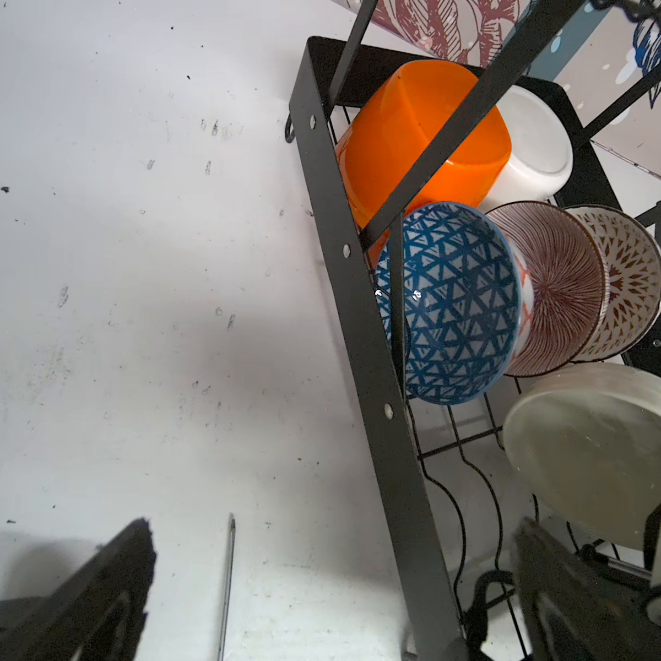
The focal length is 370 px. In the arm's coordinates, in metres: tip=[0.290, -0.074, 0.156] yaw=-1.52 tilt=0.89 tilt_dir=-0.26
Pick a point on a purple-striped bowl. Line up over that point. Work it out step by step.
Purple-striped bowl: at (559, 287)
Going straight down, the gripper lands at: (239, 503)
Gap right in the picture ≈ 0.197 m
Gap up in the picture ≈ 0.127 m
Picture right, in the arm's axes = (cos(yaw), sin(yaw)) = (cos(-1.52), sin(-1.52)) = (0.051, -0.999)
Picture up, in the arm's axes = (-sin(yaw), cos(yaw)) = (0.999, 0.051)
Move = gap right × picture right + gap up × picture up = 0.197 × (0.051, -0.999) + 0.127 × (0.999, 0.051) = (0.137, -0.190) m
Goal = tip + move = (0.290, -0.074) + (0.137, -0.190) = (0.427, -0.264) m
Length of the move = √(0.137² + (-0.190)²) = 0.234 m
Lined up already (within 0.02 m)? 0.234 ≥ 0.02, so no
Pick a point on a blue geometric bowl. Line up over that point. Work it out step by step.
Blue geometric bowl: at (455, 303)
Going straight down, the gripper lands at: (239, 503)
Gap right in the picture ≈ 0.108 m
Gap up in the picture ≈ 0.104 m
Picture right, in the arm's axes = (cos(yaw), sin(yaw)) = (cos(-1.52), sin(-1.52)) = (0.051, -0.999)
Picture up, in the arm's axes = (-sin(yaw), cos(yaw)) = (0.999, 0.051)
Move = gap right × picture right + gap up × picture up = 0.108 × (0.051, -0.999) + 0.104 × (0.999, 0.051) = (0.109, -0.103) m
Goal = tip + move = (0.290, -0.074) + (0.109, -0.103) = (0.399, -0.177) m
Length of the move = √(0.109² + (-0.103)²) = 0.150 m
Lined up already (within 0.02 m)? 0.150 ≥ 0.02, so no
